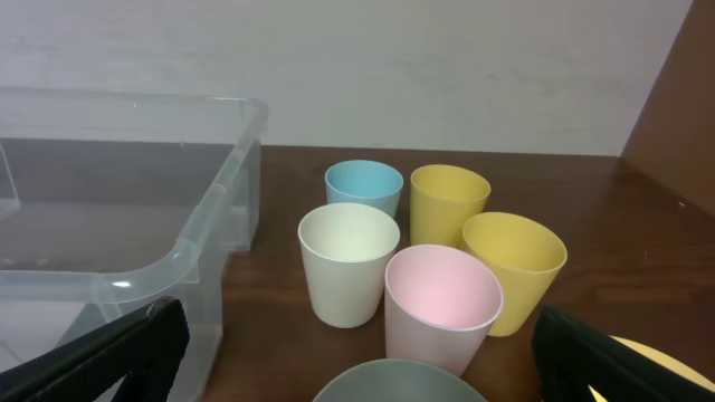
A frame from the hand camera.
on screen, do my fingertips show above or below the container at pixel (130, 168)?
below
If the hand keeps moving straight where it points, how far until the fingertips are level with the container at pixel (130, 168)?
29.4 cm
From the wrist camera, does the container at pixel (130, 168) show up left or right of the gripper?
left
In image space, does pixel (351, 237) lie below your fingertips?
no
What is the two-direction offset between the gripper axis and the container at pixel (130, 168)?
left 24.4 cm and down 5.9 cm
